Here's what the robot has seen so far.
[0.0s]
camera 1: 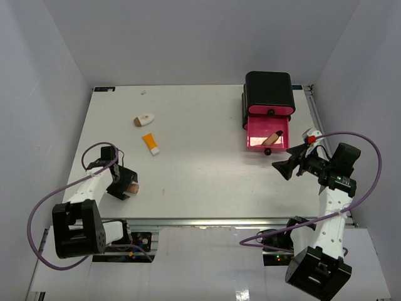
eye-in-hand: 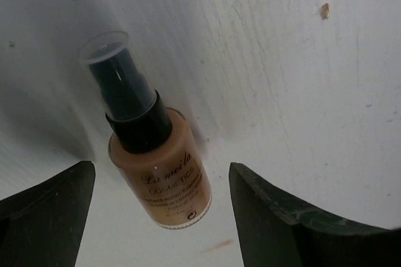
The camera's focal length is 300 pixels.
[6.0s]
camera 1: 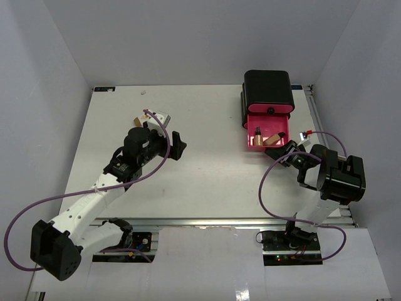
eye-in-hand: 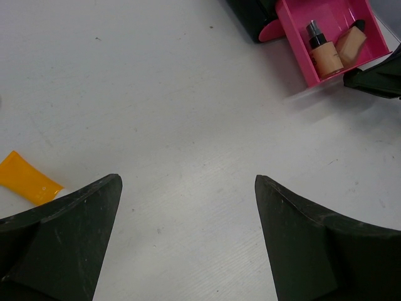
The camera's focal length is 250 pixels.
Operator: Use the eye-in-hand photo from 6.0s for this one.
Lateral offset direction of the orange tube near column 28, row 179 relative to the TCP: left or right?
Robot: left
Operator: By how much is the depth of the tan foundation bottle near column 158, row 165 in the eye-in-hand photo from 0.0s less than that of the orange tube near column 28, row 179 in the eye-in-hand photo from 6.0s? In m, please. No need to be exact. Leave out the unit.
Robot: 0.20
